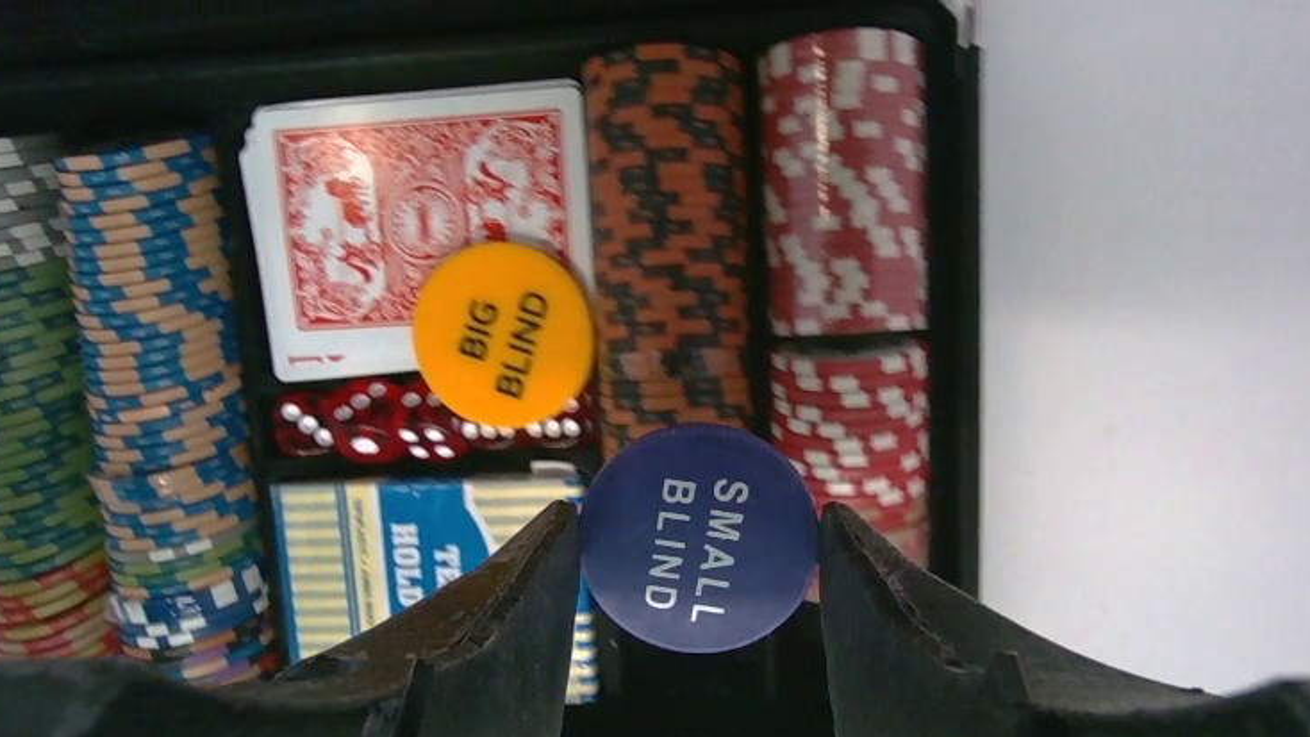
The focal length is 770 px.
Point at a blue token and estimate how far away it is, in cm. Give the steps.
Location: (700, 518)
Endpoints: (698, 423), (698, 652)
Size in pixels = 652 - 423 = 229 px
Real size ≈ 4.5 cm
Depth = focal length * real size / size in pixels = 770 * 4.5 / 229 = 15.1 cm
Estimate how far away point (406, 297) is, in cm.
20.1
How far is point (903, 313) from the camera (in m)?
0.18
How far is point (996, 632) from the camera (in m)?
0.09
